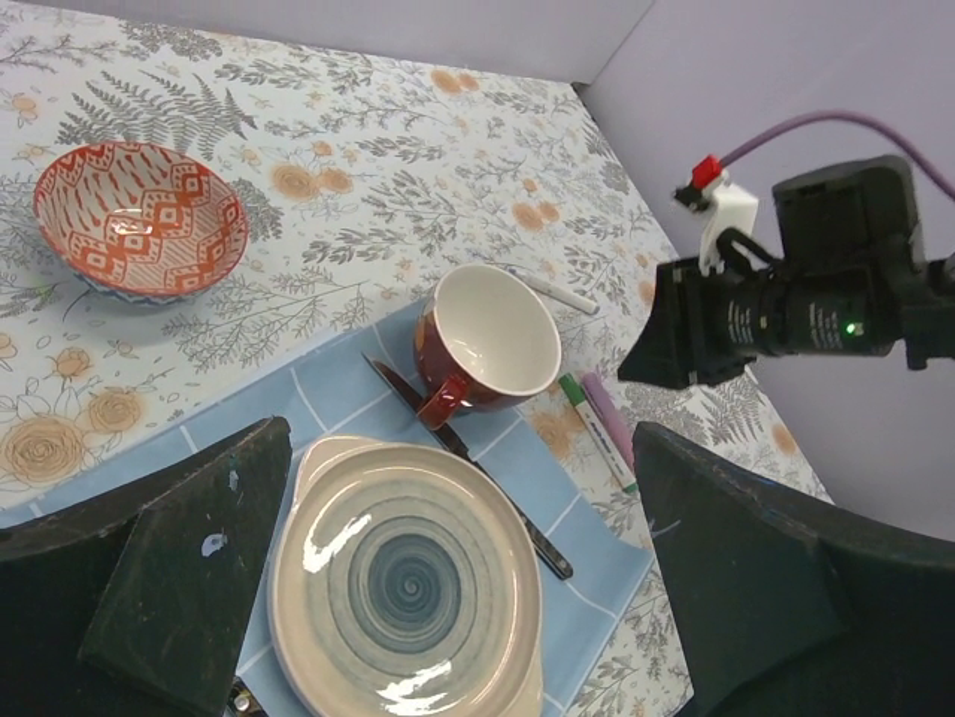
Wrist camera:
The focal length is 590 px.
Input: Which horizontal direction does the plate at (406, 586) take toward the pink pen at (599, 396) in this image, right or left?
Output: Right
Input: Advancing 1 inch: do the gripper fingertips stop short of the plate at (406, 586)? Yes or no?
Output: Yes
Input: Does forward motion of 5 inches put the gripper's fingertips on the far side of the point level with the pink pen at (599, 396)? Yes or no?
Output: No
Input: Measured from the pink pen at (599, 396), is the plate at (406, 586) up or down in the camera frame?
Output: Down
